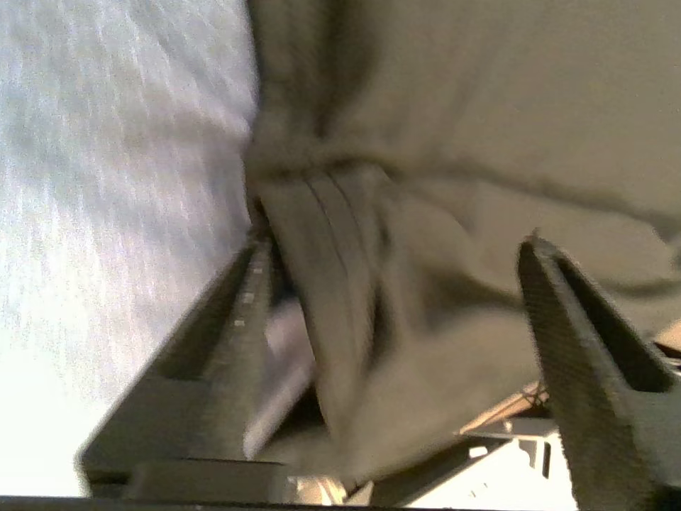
| lens-to-spot at pixel <464, 28> distance | 17 centimetres. |
| the spot at pixel <668, 94> distance from viewpoint | 26 centimetres. |
| camera proximity the spot at pixel <494, 431> vs the spot at pixel <422, 389> | The spot at pixel <422, 389>. |
| the spot at pixel <122, 28> observed depth | 12 centimetres. |
| the spot at pixel <296, 106> range from camera | 15 centimetres. |
| depth reading for the spot at pixel <37, 427> | 15 centimetres. |
| distance from the spot at pixel <422, 389> to the spot at pixel <296, 106> | 14 centimetres. |
